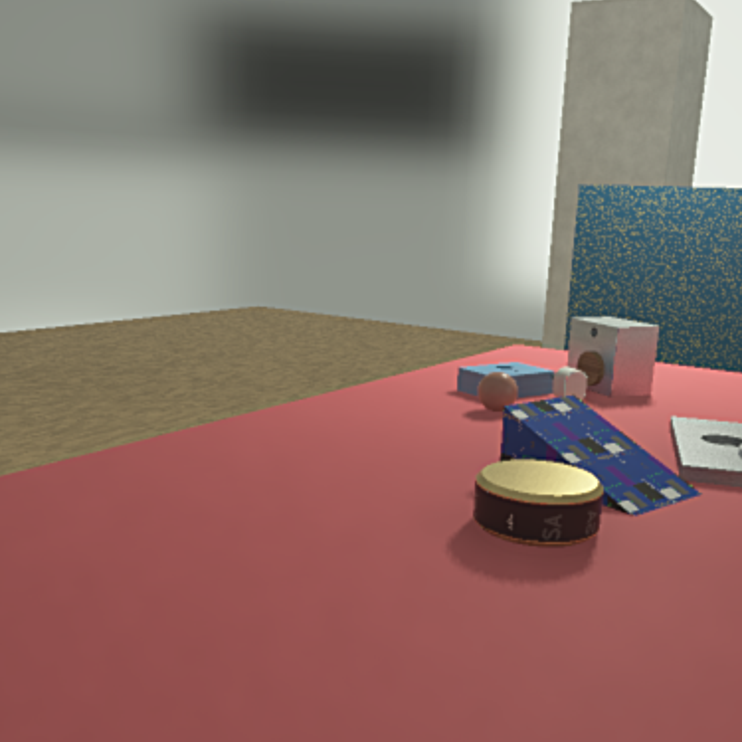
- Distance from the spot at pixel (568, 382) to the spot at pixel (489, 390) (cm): 11.7
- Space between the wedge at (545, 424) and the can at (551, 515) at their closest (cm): 3.2
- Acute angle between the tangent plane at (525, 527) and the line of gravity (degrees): 0
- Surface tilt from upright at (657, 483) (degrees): 68
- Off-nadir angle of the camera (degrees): 79
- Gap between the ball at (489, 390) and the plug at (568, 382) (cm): 7.3
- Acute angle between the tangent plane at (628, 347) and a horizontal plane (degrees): 90
